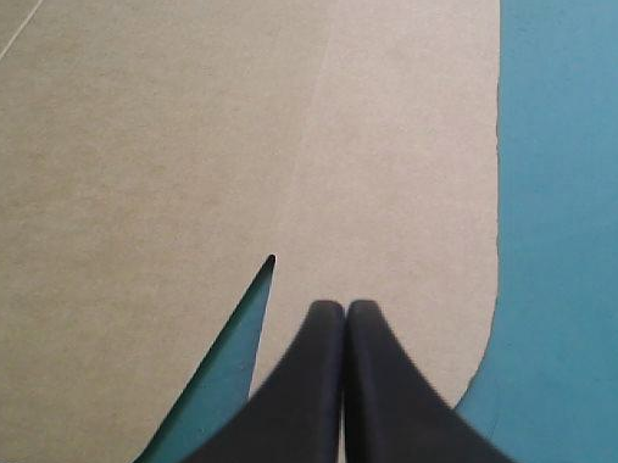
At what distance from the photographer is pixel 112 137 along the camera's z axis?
0.995 feet

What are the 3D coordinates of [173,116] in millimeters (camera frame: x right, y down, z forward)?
(-69, -59, 310)

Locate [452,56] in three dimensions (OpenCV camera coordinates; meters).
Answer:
(0.081, -0.099, 0.332)

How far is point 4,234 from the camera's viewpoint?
0.275m

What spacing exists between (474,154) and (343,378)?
8.66 inches

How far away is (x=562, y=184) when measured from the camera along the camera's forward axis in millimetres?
289

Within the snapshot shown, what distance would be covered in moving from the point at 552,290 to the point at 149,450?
0.175 metres

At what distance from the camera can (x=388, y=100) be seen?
31.6 cm

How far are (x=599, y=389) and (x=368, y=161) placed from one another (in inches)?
5.52

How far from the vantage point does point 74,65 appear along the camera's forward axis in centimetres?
32.9

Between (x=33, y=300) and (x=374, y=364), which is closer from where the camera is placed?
(x=374, y=364)

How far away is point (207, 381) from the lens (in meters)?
0.242

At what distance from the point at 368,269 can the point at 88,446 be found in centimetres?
12.7

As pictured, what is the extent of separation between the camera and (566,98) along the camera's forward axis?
0.318 m

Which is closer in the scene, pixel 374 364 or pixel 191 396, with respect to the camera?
pixel 374 364

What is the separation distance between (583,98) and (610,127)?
2.2 cm

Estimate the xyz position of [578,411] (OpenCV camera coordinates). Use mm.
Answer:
(104, 69, 236)

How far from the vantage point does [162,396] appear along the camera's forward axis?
0.785 ft

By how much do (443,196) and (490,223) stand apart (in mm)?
25

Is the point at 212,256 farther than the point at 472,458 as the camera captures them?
Yes

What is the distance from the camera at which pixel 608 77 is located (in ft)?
1.067
